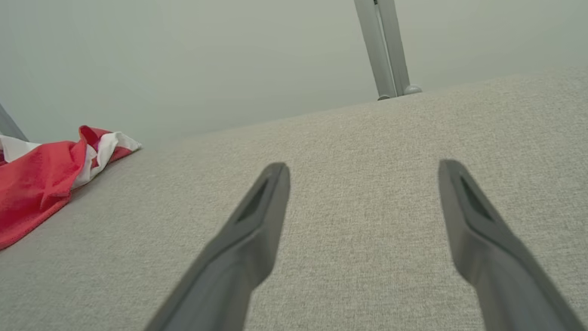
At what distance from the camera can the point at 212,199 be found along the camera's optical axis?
392mm

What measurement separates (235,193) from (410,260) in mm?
201

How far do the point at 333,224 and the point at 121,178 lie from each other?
34.8cm

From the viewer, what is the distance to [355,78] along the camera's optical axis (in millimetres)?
779

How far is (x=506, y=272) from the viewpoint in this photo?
0.069m

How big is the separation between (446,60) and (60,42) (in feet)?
2.818

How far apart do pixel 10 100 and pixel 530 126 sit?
3.911 ft

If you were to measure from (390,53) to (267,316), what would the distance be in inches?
24.52

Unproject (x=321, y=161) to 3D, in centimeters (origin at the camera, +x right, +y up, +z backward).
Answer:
(2.9, 0.4, -38.1)

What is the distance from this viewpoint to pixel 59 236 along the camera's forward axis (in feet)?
1.475

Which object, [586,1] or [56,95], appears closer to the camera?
[586,1]

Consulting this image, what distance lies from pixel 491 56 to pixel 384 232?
1.937 feet

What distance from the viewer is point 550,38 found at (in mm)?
633

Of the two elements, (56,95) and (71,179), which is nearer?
(71,179)

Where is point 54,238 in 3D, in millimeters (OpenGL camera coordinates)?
(-261, -79, -451)

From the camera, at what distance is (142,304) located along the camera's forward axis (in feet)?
1.015

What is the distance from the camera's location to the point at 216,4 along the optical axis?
760 mm

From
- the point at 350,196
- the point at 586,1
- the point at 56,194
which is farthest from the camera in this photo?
the point at 586,1

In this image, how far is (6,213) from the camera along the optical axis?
48.7 centimetres

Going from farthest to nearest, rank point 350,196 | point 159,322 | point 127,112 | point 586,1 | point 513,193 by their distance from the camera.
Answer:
point 127,112, point 586,1, point 350,196, point 513,193, point 159,322

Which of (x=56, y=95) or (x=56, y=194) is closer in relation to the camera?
(x=56, y=194)

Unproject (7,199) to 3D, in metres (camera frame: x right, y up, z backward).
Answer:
(-0.338, -0.040, -0.488)

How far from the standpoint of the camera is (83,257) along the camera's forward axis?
1.295 feet
